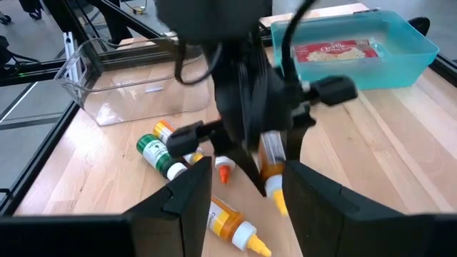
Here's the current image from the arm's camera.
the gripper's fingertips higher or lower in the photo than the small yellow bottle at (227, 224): higher
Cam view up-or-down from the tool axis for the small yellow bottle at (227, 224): down
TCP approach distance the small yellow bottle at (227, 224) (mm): 100
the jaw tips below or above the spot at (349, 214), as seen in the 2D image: above
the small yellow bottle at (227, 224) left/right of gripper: left
